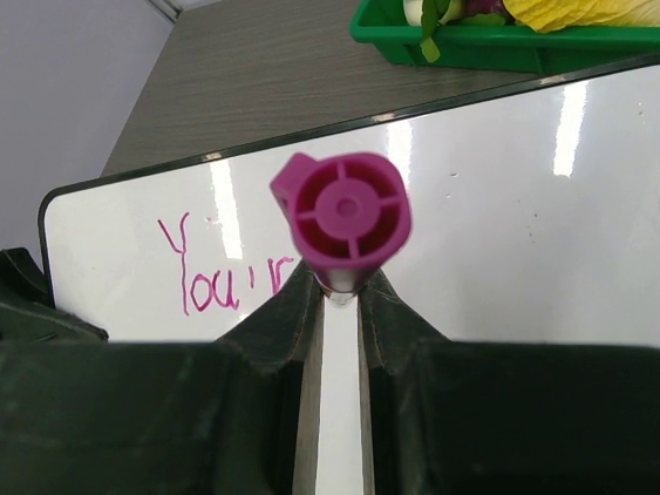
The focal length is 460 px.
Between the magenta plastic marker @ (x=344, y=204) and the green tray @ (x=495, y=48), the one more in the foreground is the magenta plastic marker.
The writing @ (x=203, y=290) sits 0.28 meters from the camera.
